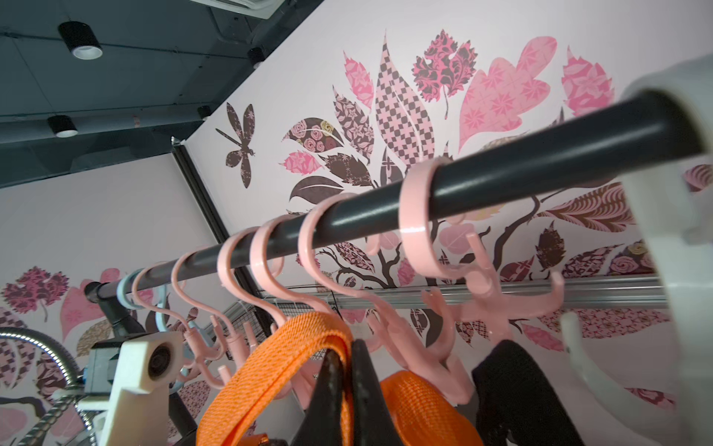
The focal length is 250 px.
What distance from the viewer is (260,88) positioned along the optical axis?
54.7 centimetres

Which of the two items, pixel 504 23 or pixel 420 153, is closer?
pixel 504 23

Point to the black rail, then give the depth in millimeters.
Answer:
[501, 165], 86 millimeters

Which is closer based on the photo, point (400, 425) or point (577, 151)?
point (577, 151)

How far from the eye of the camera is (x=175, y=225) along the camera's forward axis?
2.424 ft

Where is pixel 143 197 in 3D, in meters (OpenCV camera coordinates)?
(-0.563, -0.042, 0.689)

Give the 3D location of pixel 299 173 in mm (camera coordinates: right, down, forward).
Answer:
(-110, -89, 578)

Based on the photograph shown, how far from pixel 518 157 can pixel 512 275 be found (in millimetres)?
441

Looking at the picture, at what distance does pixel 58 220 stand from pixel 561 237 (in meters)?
0.996

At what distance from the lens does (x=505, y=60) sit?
33.8cm

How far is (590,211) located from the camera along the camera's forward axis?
0.353 metres

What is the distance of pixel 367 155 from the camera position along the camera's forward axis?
480 millimetres

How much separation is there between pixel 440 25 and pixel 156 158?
79.4cm

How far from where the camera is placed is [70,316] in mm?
546

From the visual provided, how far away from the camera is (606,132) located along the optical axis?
0.074 meters

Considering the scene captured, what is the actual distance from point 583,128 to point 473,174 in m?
0.033

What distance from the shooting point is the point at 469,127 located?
38.2 cm

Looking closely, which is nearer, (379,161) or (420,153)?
(420,153)
